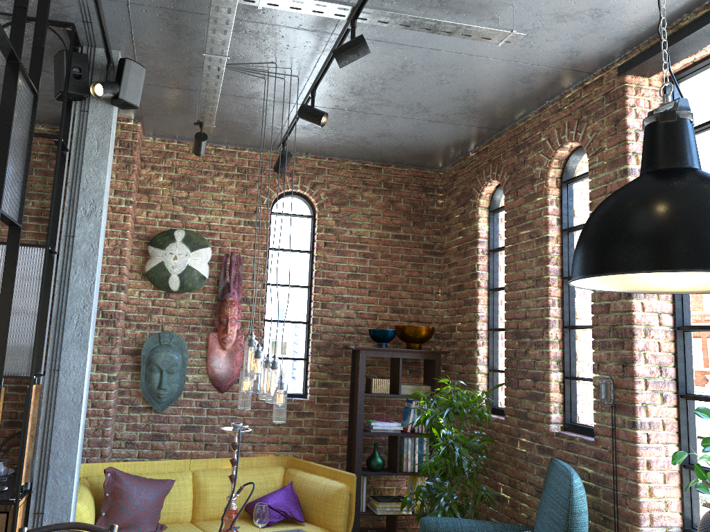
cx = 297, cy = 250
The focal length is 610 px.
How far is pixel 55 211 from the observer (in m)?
3.43

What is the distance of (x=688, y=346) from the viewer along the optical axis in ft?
10.3

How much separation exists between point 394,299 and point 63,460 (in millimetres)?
3048

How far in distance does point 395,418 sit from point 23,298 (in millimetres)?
3279

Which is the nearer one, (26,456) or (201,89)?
(26,456)

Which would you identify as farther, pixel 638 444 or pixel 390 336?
pixel 390 336

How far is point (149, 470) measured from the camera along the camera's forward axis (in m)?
4.45

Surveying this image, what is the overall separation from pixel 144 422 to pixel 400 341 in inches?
87.4

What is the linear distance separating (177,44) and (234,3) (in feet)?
2.67

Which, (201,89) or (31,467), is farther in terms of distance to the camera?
(201,89)

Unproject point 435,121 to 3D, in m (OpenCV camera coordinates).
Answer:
(1.01, -0.94, 4.47)

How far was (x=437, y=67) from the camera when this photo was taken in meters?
3.63

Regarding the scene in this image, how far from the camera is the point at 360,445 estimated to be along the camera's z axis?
15.6 ft

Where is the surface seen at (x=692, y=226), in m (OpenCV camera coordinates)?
(0.93, -0.06, 1.44)

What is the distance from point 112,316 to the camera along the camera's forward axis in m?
4.51

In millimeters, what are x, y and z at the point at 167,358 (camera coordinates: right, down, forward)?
(-1012, 848, 4782)

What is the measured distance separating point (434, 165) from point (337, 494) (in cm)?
293

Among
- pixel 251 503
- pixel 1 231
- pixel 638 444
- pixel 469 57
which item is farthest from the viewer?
pixel 1 231

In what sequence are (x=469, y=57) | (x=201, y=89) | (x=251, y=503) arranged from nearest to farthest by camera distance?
(x=469, y=57)
(x=201, y=89)
(x=251, y=503)

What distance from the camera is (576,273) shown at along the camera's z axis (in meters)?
1.67

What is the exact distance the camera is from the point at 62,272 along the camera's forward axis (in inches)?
133

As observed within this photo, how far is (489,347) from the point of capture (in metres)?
4.71

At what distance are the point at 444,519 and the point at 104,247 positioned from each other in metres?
2.98
